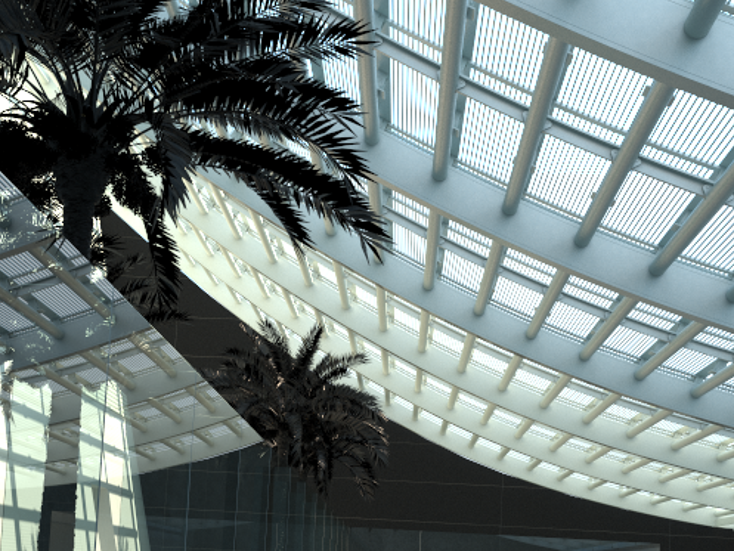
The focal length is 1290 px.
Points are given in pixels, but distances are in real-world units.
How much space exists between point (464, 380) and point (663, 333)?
30.7 ft

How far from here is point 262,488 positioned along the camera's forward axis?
14355 millimetres

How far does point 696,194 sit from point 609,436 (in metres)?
15.2

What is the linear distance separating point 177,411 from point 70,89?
3.21 m

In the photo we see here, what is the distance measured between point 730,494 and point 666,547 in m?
6.74

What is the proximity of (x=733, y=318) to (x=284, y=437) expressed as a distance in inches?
584

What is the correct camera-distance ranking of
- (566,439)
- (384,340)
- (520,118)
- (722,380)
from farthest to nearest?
(566,439) > (384,340) > (722,380) > (520,118)

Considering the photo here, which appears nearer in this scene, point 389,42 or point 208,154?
point 208,154

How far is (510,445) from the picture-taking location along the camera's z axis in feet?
110

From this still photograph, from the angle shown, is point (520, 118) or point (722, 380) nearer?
point (520, 118)

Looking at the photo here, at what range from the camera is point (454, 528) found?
39.6 m

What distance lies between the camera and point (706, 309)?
1580 cm

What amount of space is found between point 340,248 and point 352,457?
1614 cm

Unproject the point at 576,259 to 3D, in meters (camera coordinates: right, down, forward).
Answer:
(2.53, -0.17, 15.99)

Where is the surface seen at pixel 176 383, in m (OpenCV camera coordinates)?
(-1.31, 0.74, 8.81)

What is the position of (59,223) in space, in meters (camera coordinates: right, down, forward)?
(-8.57, -1.43, 35.96)

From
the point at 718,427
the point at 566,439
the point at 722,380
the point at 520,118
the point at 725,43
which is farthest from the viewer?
the point at 566,439

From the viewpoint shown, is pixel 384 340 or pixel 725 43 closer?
pixel 725 43

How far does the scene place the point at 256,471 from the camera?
45.1ft

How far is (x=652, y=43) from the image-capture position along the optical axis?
10112 mm

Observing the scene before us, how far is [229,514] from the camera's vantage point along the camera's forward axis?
11.7 meters

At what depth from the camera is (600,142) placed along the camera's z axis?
43.5 ft

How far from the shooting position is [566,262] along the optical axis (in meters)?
16.0
